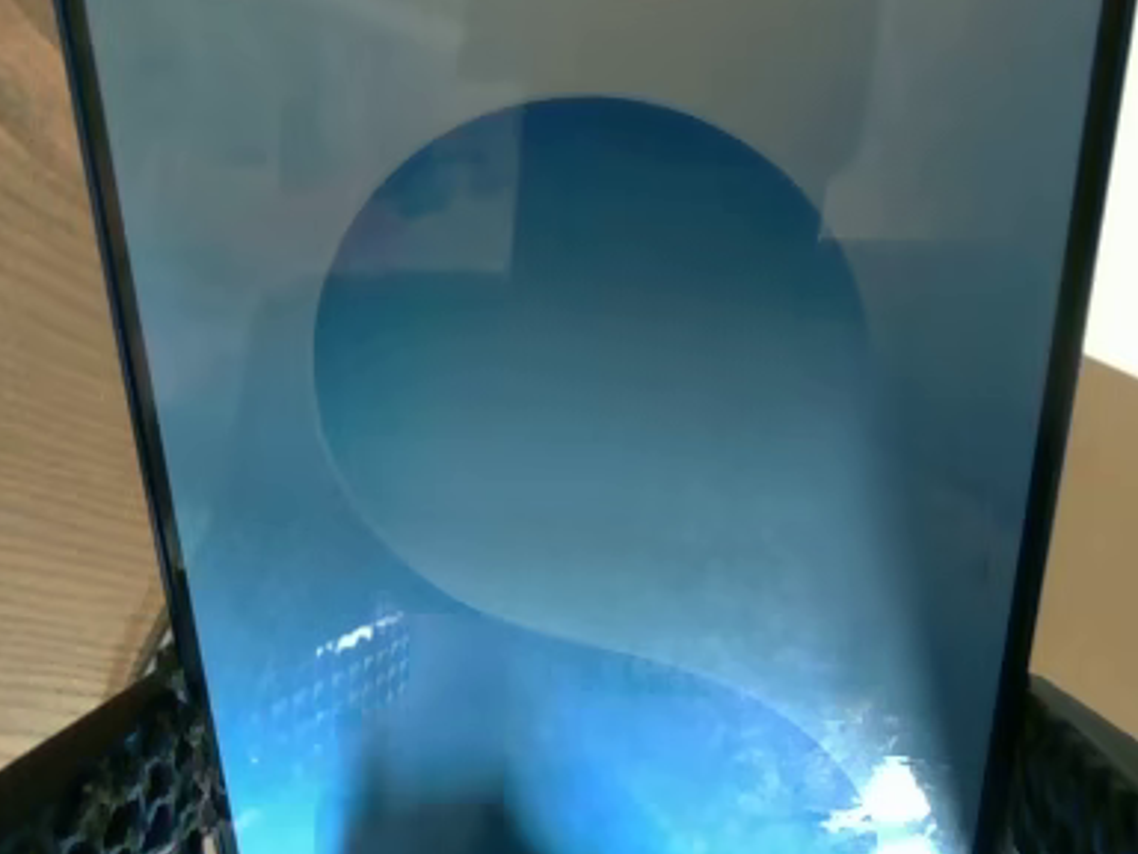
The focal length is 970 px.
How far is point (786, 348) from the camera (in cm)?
7.4
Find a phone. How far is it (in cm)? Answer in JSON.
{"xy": [603, 146], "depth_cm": 7.0}
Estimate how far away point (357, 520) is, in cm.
8.1
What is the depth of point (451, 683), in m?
0.086
